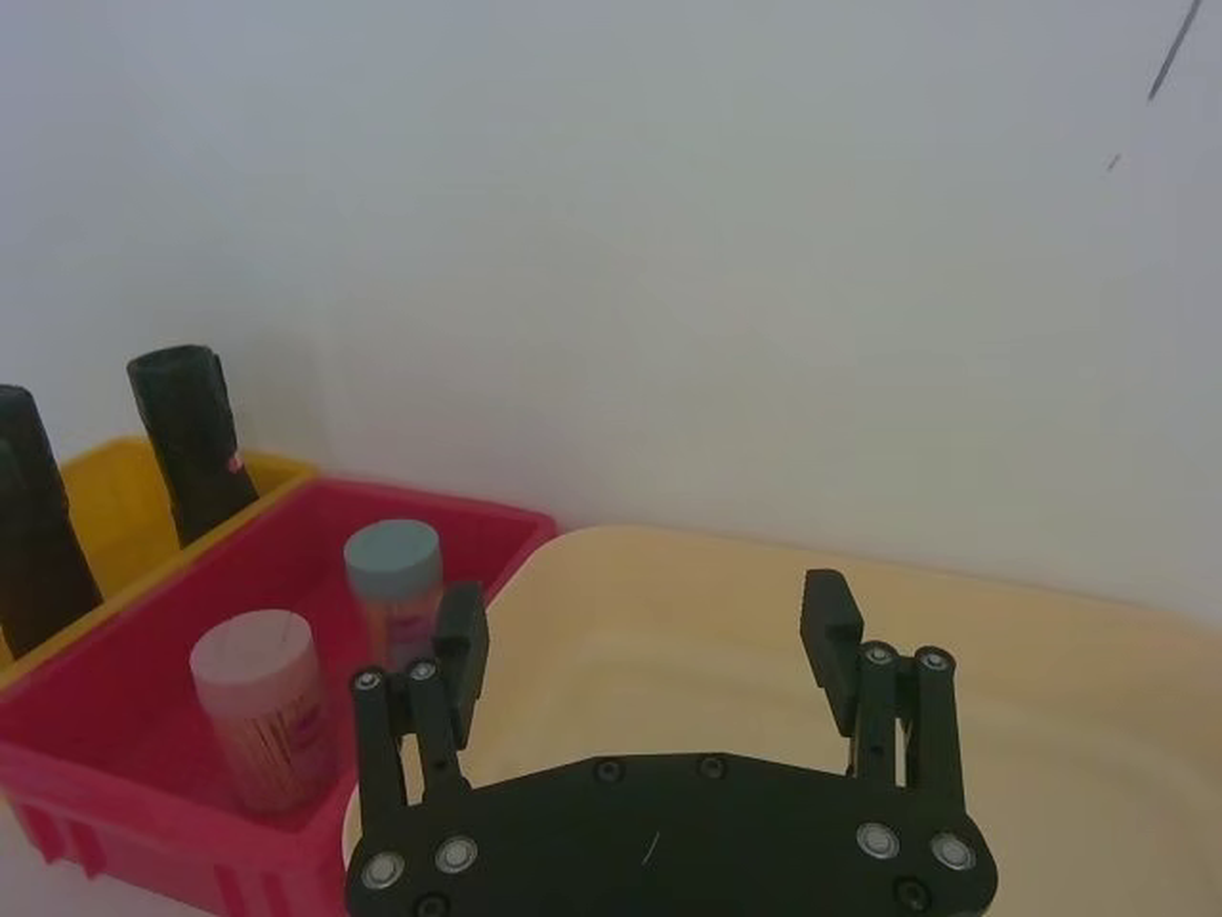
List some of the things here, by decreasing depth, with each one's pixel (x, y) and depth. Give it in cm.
- yellow plastic bin: [125, 530]; 54.3 cm
- black cylindrical container: [184, 405]; 41.9 cm
- black cylindrical container: [46, 583]; 37.9 cm
- beige plastic tray: [1091, 728]; 36.9 cm
- red plastic bin: [109, 763]; 35.8 cm
- pink lidded bottle: [258, 679]; 30.6 cm

